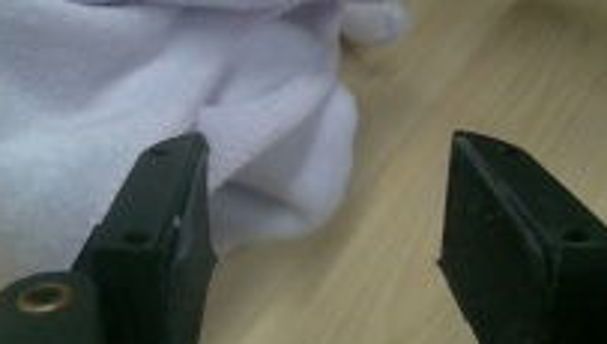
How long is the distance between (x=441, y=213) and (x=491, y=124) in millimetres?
57

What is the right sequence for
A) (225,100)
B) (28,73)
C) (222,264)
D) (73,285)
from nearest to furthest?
(73,285), (28,73), (225,100), (222,264)

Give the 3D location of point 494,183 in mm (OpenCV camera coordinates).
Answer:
(25, 1, 88)

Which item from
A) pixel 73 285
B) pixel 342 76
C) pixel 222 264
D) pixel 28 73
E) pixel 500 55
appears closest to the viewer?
pixel 73 285

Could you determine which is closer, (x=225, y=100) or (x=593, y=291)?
(x=593, y=291)

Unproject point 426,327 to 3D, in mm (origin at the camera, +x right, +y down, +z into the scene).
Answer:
(39, 50, 213)

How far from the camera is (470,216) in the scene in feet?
0.310

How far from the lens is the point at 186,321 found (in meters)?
0.079

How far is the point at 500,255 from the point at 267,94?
0.334ft

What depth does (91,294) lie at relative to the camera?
0.066m

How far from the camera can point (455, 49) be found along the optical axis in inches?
11.72

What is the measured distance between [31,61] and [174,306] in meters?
0.096

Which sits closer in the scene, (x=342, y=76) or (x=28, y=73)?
(x=28, y=73)

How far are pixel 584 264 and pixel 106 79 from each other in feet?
0.383

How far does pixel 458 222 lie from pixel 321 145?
0.094 meters

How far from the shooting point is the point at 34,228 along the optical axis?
0.133 metres

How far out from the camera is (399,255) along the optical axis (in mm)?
226

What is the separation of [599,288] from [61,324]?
0.189 feet

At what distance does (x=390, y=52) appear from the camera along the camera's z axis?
284 mm

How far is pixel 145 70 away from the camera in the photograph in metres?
0.158

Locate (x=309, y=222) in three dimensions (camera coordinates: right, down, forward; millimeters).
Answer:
(1, 15, 200)

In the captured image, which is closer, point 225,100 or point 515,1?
point 225,100

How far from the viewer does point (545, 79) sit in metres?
0.304
